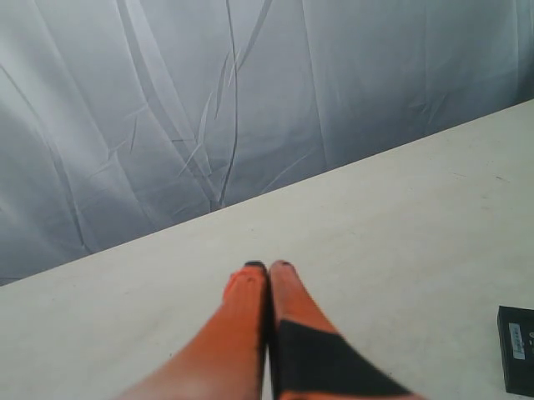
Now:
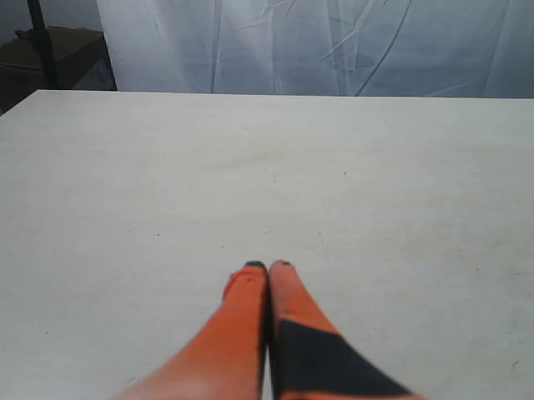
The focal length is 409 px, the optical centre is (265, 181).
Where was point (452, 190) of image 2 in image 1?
[324, 294]
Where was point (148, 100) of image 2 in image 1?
[15, 293]
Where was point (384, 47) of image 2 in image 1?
[230, 147]
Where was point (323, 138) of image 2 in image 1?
[204, 275]
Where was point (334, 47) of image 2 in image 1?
[186, 161]
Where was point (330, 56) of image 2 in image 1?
[186, 170]
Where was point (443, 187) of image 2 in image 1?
[316, 293]
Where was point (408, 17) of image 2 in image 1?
[240, 120]
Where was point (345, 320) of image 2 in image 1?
out of view
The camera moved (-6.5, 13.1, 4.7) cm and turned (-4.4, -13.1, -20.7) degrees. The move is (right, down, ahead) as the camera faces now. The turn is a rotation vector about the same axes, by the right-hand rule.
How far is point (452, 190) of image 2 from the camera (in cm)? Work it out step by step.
Match in image 1: (324, 294)
Lens distortion: small
Corrected for the turn = (324, 294) rotated by (4.4, 13.1, 20.7) degrees = (379, 297)
Parallax in y = 297 - 190 = 107 px
Pixels from centre = 297 - 181 = 116 px
Depth = (focal length × move down - pixels from centre × move ahead) / parallax = (409 × 13.1 - 116 × 4.7) / 107 = (5357.9 - 545.2) / 107 = 4812.7 / 107 = 45.0 cm
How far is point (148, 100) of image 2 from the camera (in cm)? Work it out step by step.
Match in image 1: (15, 293)
Lens distortion: small
Corrected for the turn = (15, 293) rotated by (4.4, 13.1, 20.7) degrees = (115, 182)
Parallax in y = 182 - 100 = 82 px
Pixels from centre = 182 - 181 = 1 px
Depth = (focal length × move down - pixels from centre × move ahead) / parallax = (409 × 13.1 - 1 × 4.7) / 82 = (5357.9 - 4.7) / 82 = 5353.2 / 82 = 65.3 cm
